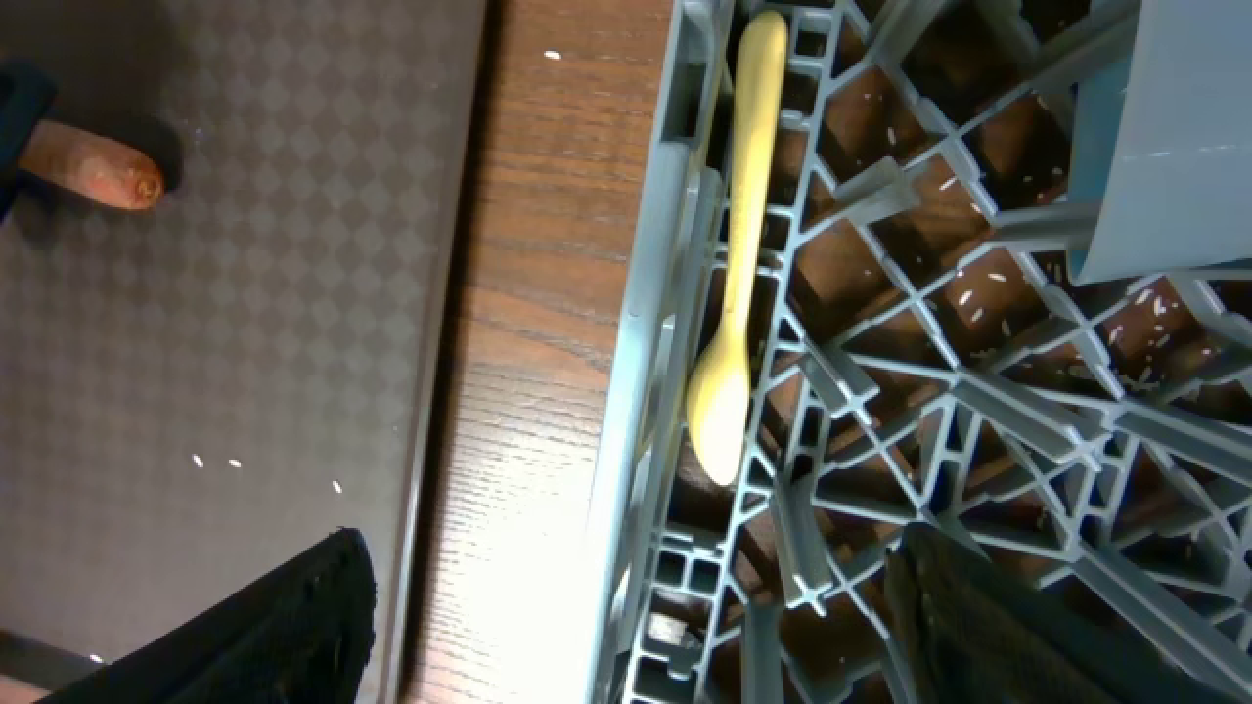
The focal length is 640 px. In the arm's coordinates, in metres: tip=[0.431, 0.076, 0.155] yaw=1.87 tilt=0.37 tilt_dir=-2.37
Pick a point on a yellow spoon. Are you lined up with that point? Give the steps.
Yellow spoon: pixel (718, 388)
Spot straight below the gripper: (687, 410)
Gap right in the picture ≈ 0.011 m
Gap up in the picture ≈ 0.009 m
Picture right, in the arm's axes = (cos(yaw), sin(yaw)) = (cos(1.87), sin(1.87)) = (-0.295, 0.956)
Picture up, in the arm's axes = (-sin(yaw), cos(yaw)) = (-0.956, -0.295)
Move = gap right × picture right + gap up × picture up = 0.011 × (-0.295, 0.956) + 0.009 × (-0.956, -0.295) = (-0.012, 0.008) m
Goal = tip + move = (0.431, 0.076) + (-0.012, 0.008) = (0.419, 0.084) m
Length of the move = √((-0.012)² + 0.008²) = 0.014 m
Lined up (within 0.02 m)? 0.014 < 0.02, so yes
